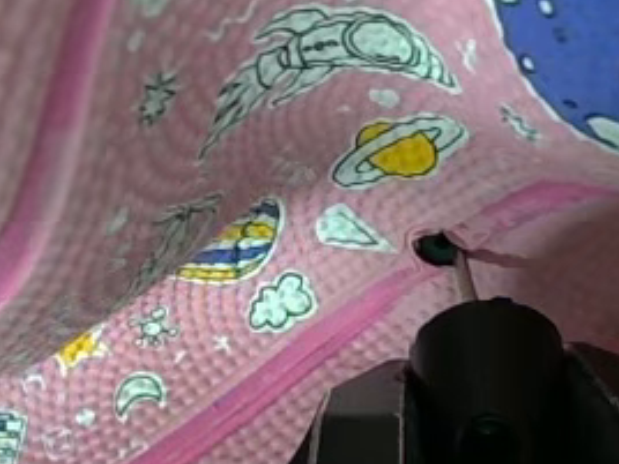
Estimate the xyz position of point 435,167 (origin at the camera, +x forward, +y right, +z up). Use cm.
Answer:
(10.8, 1.5, 0.8)

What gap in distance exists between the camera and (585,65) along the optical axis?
69mm

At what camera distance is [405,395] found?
84 millimetres

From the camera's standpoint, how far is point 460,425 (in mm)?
85

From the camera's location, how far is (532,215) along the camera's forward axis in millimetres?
109

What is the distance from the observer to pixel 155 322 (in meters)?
0.131

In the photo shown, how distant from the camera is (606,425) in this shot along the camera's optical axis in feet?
0.250

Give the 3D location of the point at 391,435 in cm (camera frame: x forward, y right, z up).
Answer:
(7.6, 0.7, -1.8)

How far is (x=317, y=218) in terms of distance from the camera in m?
0.121

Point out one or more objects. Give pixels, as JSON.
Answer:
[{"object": "needle", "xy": [467, 280]}]

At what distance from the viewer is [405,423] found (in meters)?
0.078

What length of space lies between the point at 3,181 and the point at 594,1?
0.140 ft
